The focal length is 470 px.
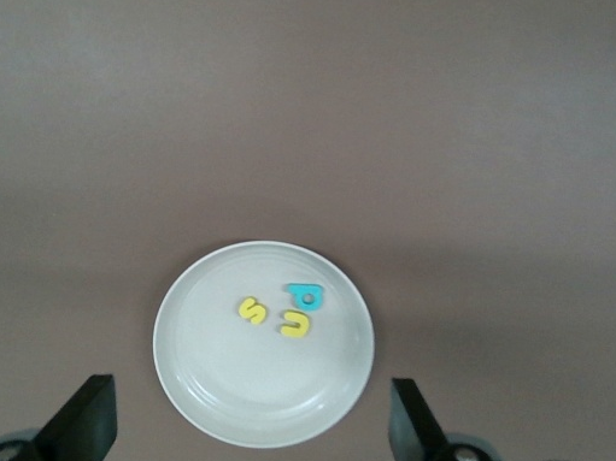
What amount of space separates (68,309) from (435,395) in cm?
36.3

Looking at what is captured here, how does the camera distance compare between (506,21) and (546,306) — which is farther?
(546,306)

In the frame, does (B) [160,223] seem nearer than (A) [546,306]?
Yes

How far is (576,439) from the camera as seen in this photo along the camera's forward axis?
1.563ft

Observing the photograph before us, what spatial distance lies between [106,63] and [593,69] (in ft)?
1.396

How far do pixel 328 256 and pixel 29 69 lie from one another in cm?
31.3

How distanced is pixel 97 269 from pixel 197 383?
0.472 feet

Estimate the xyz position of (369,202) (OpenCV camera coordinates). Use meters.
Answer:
(0.055, -0.025, 0.425)

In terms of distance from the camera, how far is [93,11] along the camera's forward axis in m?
0.385

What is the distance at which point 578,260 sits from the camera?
1.454 feet

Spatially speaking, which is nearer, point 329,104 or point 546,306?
point 329,104

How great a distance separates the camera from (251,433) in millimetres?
450

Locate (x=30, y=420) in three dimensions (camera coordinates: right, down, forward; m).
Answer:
(-0.276, 0.189, 0.452)

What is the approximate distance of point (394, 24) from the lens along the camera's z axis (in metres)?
0.398

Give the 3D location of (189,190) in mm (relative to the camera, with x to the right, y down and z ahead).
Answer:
(-107, -36, 417)

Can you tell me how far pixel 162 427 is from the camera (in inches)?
18.07

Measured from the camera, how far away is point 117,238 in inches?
16.63

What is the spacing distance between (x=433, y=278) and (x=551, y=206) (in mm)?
125

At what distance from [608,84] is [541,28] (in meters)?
0.078

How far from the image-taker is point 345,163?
41.8cm

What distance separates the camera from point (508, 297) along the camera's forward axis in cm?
44.7
